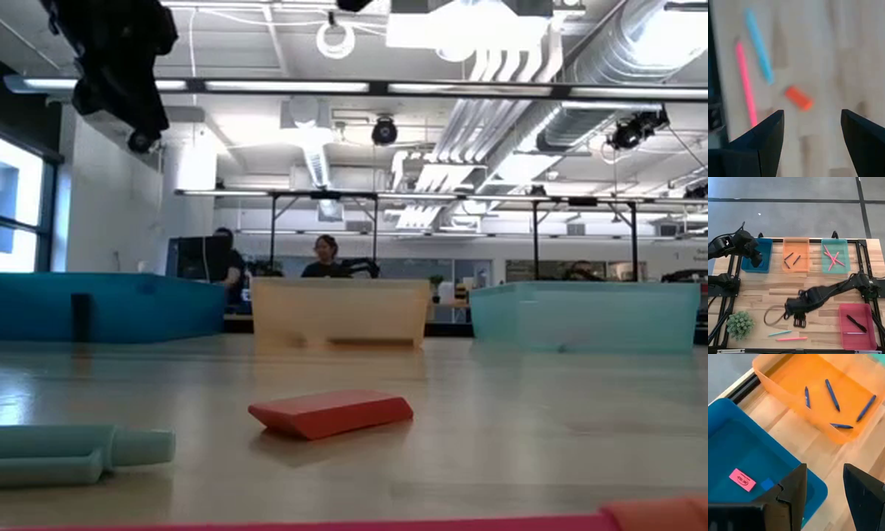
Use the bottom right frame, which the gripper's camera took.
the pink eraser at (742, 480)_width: 0.022m
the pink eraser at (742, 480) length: 0.051m
